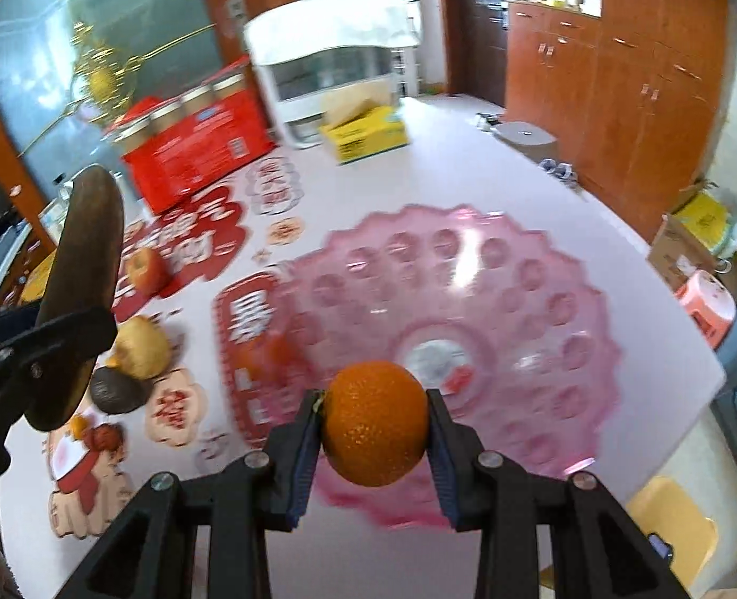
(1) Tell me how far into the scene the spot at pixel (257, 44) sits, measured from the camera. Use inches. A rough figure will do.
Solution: approx. 15 inches
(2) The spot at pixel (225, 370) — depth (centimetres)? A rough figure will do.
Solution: approx. 30 centimetres
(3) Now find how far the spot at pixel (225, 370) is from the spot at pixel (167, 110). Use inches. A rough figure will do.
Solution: approx. 20 inches
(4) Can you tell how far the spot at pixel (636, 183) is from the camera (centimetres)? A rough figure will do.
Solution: approx. 116 centimetres
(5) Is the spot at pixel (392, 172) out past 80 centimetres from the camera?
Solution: no
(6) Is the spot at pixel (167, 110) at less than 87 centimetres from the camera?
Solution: yes
